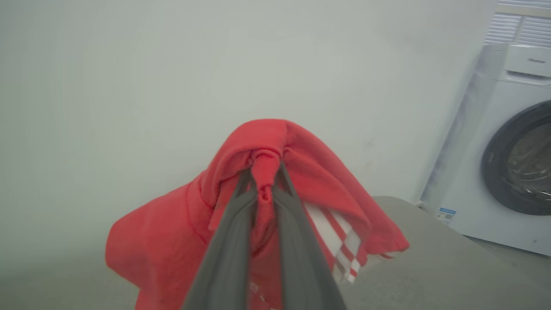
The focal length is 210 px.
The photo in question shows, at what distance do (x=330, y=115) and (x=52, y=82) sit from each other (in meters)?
0.637

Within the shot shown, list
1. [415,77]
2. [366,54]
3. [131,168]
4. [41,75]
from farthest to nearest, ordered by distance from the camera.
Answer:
1. [415,77]
2. [366,54]
3. [131,168]
4. [41,75]

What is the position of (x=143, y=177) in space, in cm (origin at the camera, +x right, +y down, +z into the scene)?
(-29.5, 6.5, 47.3)

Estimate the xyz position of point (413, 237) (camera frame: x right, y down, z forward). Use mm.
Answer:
(328, 210, 484)

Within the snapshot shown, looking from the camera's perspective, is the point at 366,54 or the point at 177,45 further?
the point at 366,54

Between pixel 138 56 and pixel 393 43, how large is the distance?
71.1 centimetres

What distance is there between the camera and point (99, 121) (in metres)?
0.403

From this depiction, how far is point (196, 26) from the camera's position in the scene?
41.9cm

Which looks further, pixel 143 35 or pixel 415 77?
pixel 415 77

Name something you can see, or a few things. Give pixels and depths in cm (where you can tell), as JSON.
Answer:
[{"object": "garment", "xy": [310, 172], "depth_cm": 12.9}, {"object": "washing machine", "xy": [512, 141]}]

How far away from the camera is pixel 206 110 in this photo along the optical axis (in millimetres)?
485

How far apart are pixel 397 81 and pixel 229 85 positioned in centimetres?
58.9

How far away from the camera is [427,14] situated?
0.682m

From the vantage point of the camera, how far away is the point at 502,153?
0.884m

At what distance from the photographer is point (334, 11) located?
538 millimetres

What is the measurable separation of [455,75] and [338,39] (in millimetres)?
665

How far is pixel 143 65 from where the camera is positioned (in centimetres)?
40.4

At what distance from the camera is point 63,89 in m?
0.363
